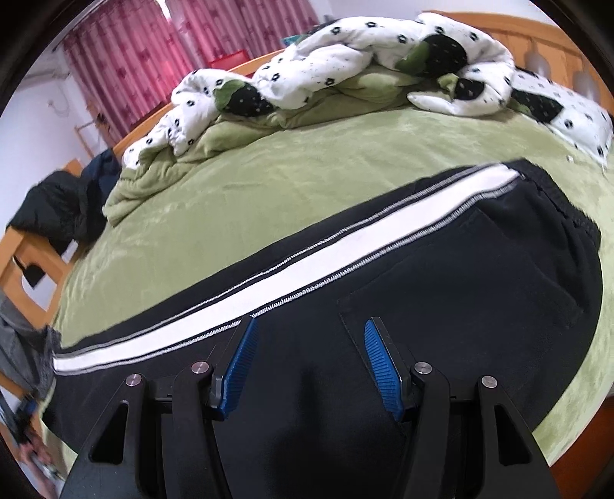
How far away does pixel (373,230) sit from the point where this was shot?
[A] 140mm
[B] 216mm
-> [B] 216mm
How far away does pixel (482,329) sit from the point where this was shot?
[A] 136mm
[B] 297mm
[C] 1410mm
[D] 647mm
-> [A] 136mm
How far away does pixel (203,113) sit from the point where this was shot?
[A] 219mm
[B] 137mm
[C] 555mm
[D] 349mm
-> [C] 555mm
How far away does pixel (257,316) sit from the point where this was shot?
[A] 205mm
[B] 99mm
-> [A] 205mm
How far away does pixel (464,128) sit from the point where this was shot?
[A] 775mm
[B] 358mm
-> [B] 358mm
